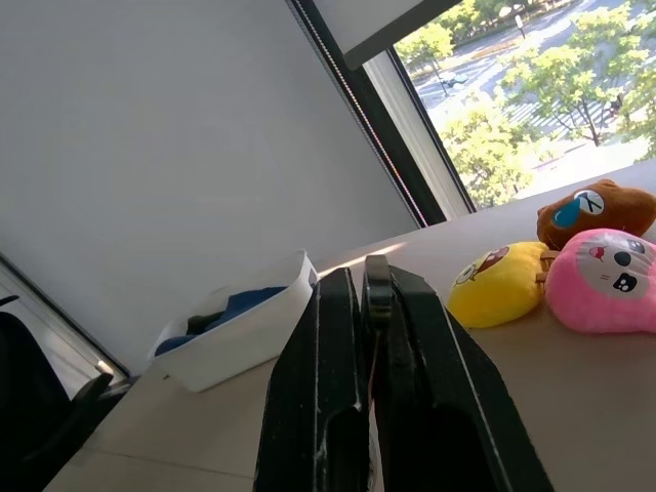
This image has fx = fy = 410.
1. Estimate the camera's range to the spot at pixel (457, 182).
83.1cm.
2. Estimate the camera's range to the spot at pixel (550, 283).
26.4cm.
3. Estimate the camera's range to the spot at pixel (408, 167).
75.8cm.
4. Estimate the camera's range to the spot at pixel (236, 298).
58.9cm.
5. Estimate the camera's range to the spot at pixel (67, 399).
99.0cm.
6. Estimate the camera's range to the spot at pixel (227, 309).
58.1cm.
